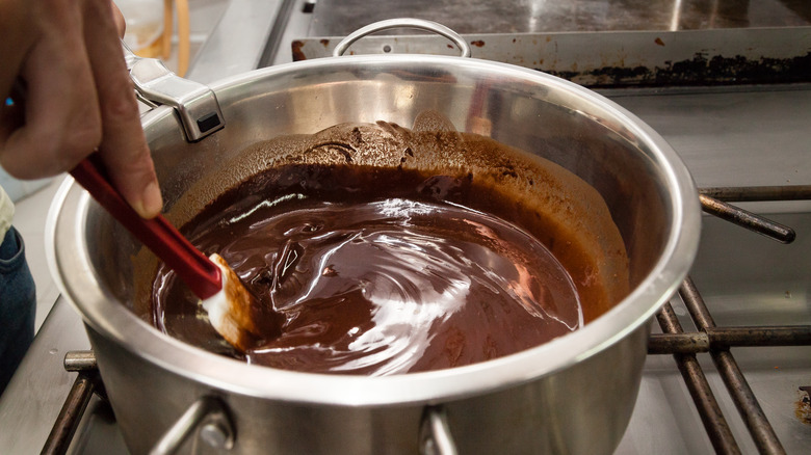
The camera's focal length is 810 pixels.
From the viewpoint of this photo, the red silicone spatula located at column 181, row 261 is 431 millimetres away.
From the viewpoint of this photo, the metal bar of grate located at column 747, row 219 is 493 millimetres away.
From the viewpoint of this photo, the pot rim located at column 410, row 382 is 318 millimetres away.
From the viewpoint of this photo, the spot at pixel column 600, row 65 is 709 millimetres away.
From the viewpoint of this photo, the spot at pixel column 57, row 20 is 305 millimetres away.
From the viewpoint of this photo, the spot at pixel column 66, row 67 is 308 millimetres away.
